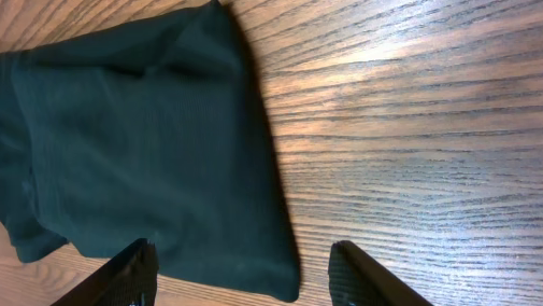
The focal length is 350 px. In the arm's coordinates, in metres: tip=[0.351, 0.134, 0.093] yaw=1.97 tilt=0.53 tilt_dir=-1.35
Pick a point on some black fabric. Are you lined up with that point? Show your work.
Black fabric: at (105, 122)
Going straight down, the gripper lands at: (343, 141)
Error right in the image ≈ -0.150 m
Error up in the image ≈ -0.008 m (measured parallel to the ground, though from here the point appears above the landing spot)
Image right, in the arm's axes = (cos(yaw), sin(yaw)) = (cos(1.97), sin(1.97)) = (-0.389, 0.921)
Image up, in the arm's axes = (-sin(yaw), cos(yaw)) = (-0.921, -0.389)
Move = error right × image right + error up × image up = -0.150 × (-0.389, 0.921) + (-0.008) × (-0.921, -0.389) = (0.066, -0.135) m
Goal = tip + move = (0.351, 0.134) + (0.066, -0.135) = (0.417, -0.001) m
Length of the move = √(0.066² + (-0.135)²) = 0.150 m
Lined up (within 0.02 m)? 0.150 ≥ 0.02, so no
